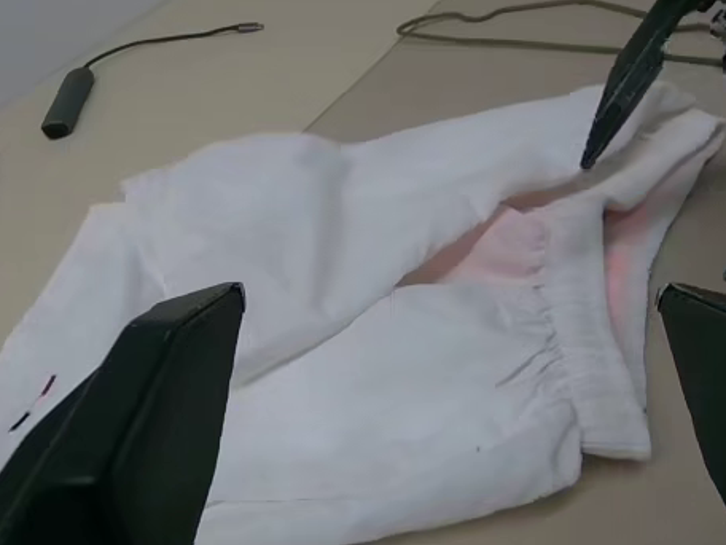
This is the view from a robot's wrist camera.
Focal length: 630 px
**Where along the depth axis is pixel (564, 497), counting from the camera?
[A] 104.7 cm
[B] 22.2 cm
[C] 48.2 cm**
[B]

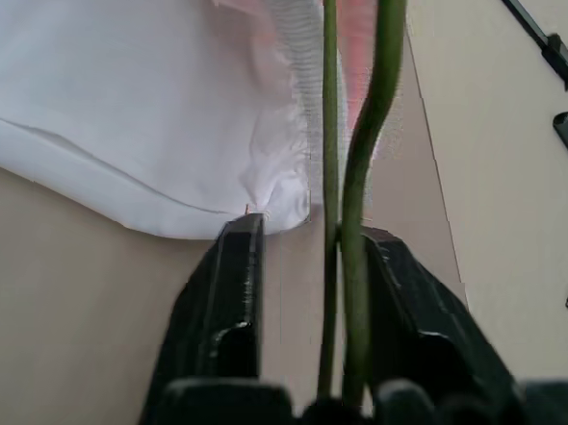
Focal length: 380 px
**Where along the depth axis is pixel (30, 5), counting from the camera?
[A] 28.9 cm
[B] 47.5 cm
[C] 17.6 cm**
[C]

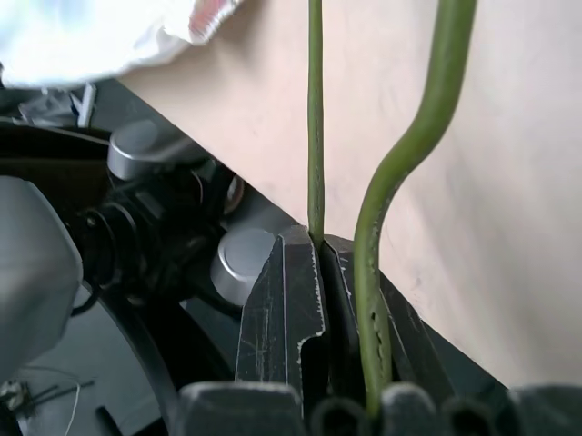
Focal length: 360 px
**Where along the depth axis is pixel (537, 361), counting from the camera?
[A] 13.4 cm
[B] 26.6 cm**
[A]

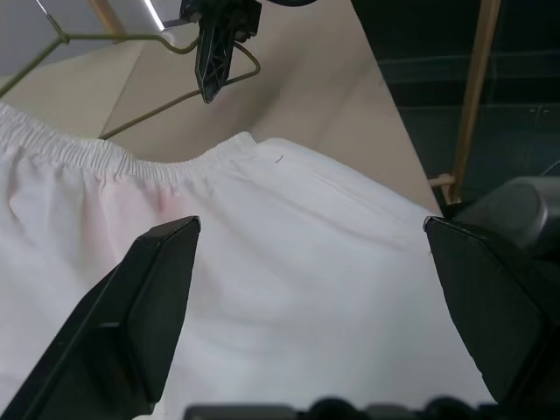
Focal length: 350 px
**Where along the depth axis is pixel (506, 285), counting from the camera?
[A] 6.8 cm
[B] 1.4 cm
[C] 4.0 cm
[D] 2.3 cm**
[A]

